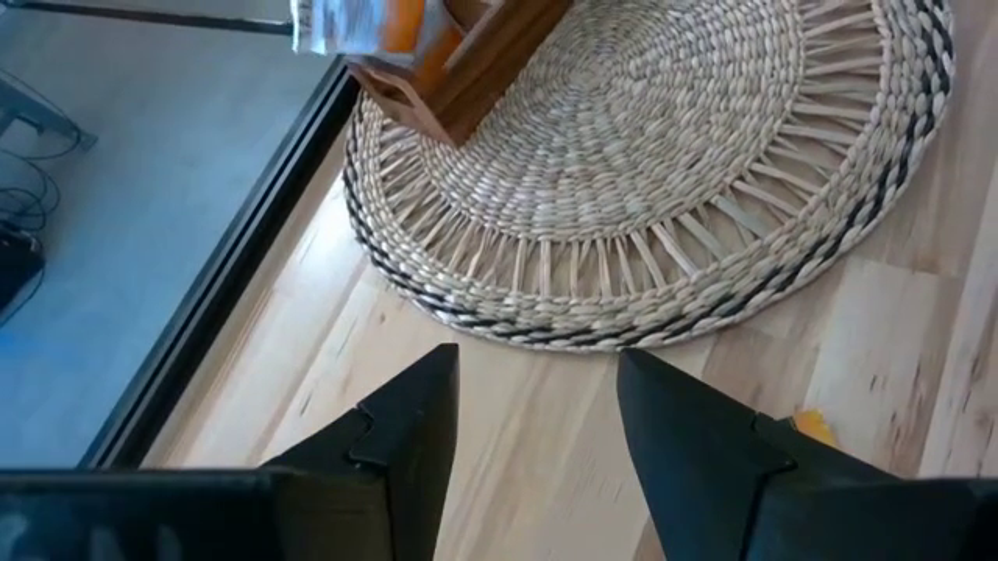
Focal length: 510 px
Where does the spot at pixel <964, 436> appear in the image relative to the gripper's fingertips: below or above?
In the image, the spot at pixel <964, 436> is below the gripper's fingertips.

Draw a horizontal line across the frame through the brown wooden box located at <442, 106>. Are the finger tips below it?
Yes.

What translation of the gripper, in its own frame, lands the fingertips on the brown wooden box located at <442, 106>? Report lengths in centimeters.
The fingertips need to go 4.9 cm left, 5.3 cm up and 24.2 cm forward.

